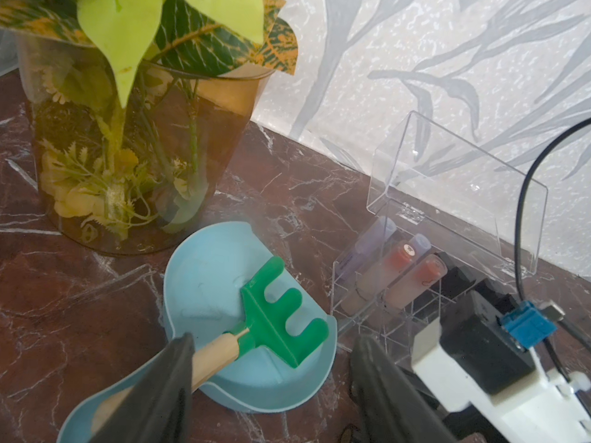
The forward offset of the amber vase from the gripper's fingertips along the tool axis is 133 mm.
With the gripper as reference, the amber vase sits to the left.
